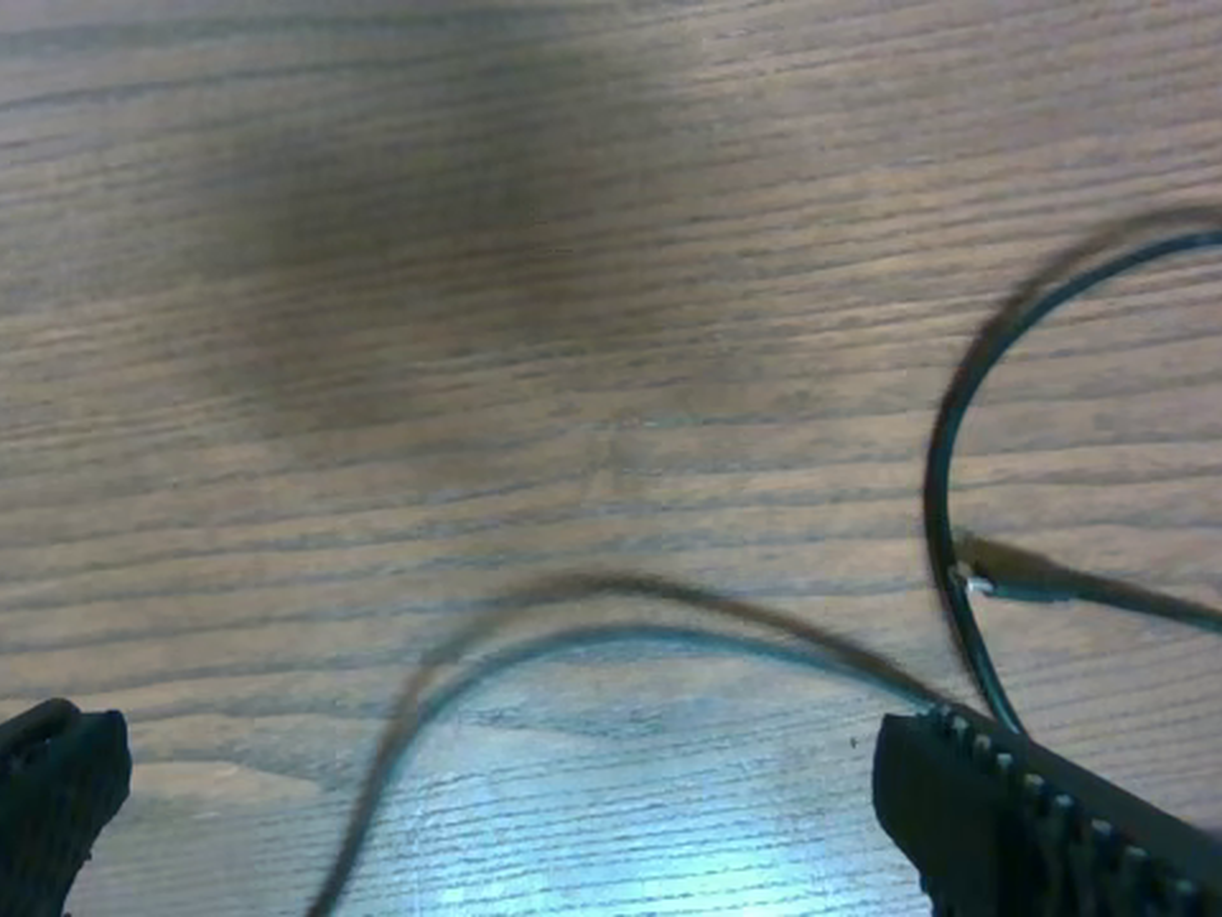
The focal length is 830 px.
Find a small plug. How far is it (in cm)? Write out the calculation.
Position in the image: (1011, 574)
Edge pixels: (959, 559), (1075, 596)
Apparent size = √((1075 − 959)² + (596 − 559)²) = 122 px
Physical size ≈ 3.2 cm
Distance = focal length × physical size / apparent size = 830 × 3.2 / 122 = 21.8 cm
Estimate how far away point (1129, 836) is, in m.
0.067
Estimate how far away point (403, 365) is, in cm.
22.4
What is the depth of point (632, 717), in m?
0.217
